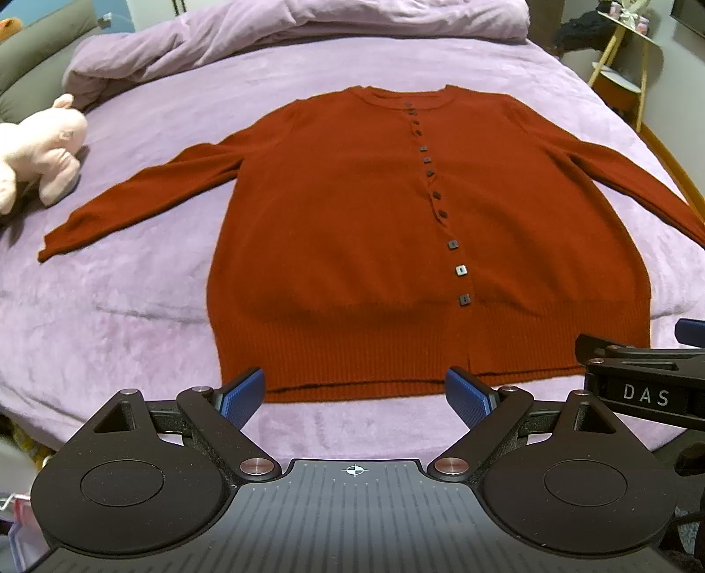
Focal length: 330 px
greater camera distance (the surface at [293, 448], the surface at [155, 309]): surface at [155, 309]
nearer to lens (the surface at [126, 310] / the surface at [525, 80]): surface at [126, 310]
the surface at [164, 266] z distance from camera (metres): 0.328
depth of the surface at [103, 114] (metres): 0.662
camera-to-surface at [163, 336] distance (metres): 0.289
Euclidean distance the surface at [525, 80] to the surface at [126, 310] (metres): 0.834
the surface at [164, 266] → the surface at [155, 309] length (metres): 0.055
